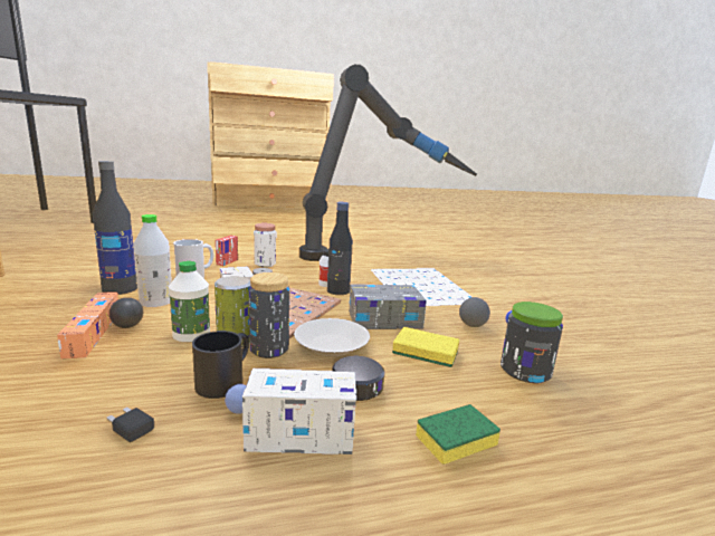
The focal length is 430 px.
The distance between the lens and the spot at pixel (74, 506) is 44.7cm.
The camera is separated from the can at (232, 304) by 75.9cm.
The estimated distance from the mug at (192, 254) to the jar at (532, 342) is 82.0cm.
From the lens, the jar at (532, 342) is about 71.1cm away.
Between the bottle at (189, 304) and the can at (232, 304), the distance is 9.0cm.
The real-world distance between the spot at pixel (304, 341) and the spot at pixel (133, 404) is approximately 30.1cm.
The bottle at (189, 304) lies at roughly 78.2cm from the camera.
Along the camera's viewing axis, the spot at pixel (269, 506) is 46.2cm out.
